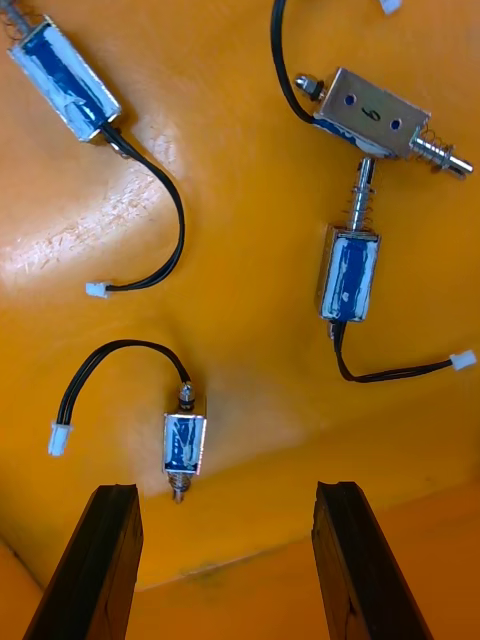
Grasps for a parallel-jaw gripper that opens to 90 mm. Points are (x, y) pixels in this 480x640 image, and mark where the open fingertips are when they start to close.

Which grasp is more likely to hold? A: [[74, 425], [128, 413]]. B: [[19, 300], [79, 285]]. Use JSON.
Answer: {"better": "A", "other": "misses"}

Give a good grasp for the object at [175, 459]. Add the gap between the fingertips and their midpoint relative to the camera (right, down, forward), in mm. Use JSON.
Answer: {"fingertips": [[71, 328], [222, 487]], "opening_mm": 83, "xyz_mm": [-28, 37, 140]}

